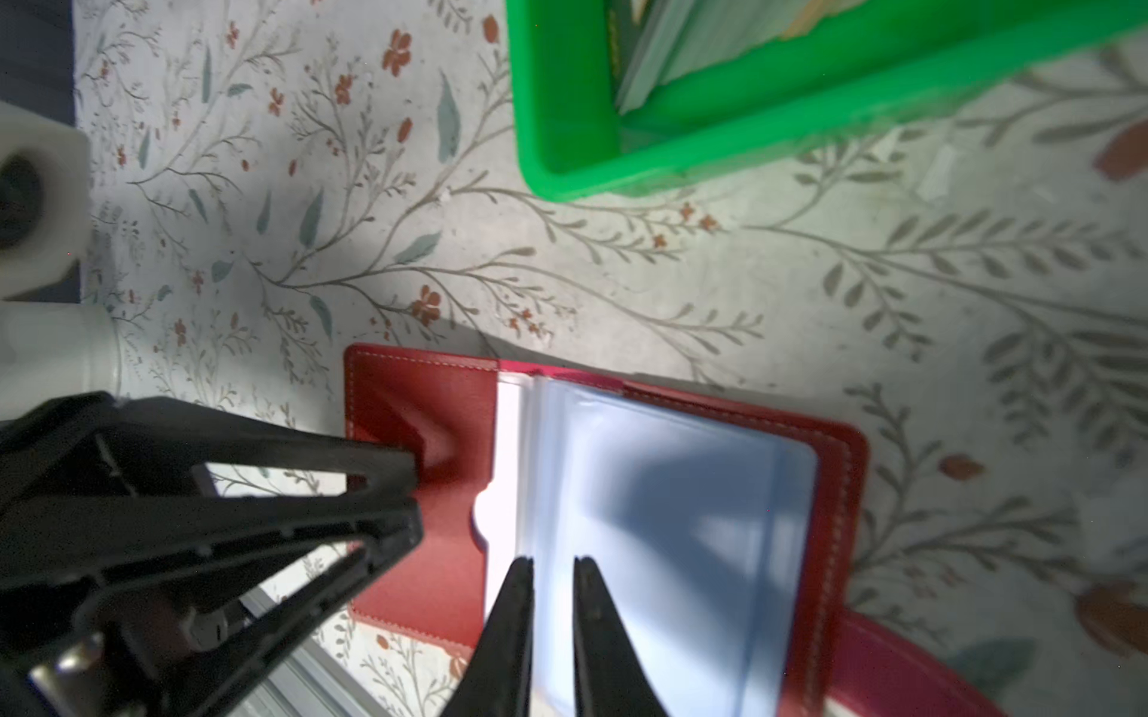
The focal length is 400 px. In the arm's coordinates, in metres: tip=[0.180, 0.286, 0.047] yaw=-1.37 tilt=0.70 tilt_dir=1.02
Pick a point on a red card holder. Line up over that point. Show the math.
Red card holder: pixel (420, 397)
Spot straight below the gripper: (597, 534)
Offset right in the picture ~ -0.073 m
Offset up in the picture ~ 0.033 m
Picture right, in the arm's axes = (cos(yaw), sin(yaw)) = (cos(-1.37), sin(-1.37)) = (0.199, -0.980)
Picture up, in the arm's axes = (-sin(yaw), cos(yaw)) = (0.980, 0.199)
Move = offset right * picture right + offset up * picture up = -0.073 * (0.199, -0.980) + 0.033 * (0.980, 0.199) = (0.018, 0.078) m
New position = tip + move = (0.180, 0.286) + (0.018, 0.078) = (0.198, 0.364) m
Distance to move = sqrt(0.018**2 + 0.078**2) = 0.080 m
Lined up to begin with (within 0.02 m)? 0.080 >= 0.02, so no
